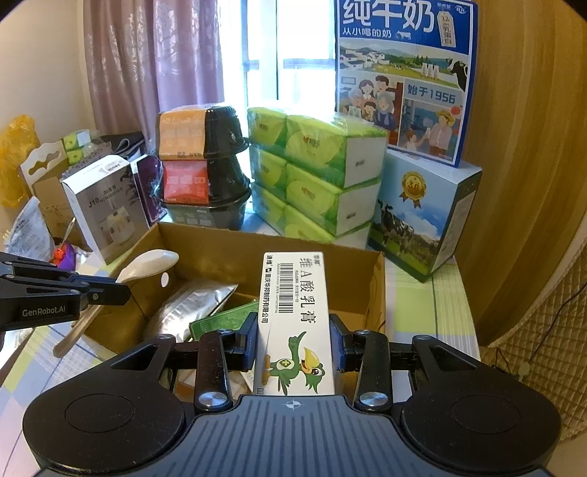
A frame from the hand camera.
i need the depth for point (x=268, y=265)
Roughly 16.0 cm
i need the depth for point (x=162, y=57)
Roughly 107.6 cm
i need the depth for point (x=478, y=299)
Roughly 70.5 cm
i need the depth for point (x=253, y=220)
Roughly 62.0 cm
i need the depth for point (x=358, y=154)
Roughly 35.5 cm
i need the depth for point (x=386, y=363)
Roughly 7.3 cm
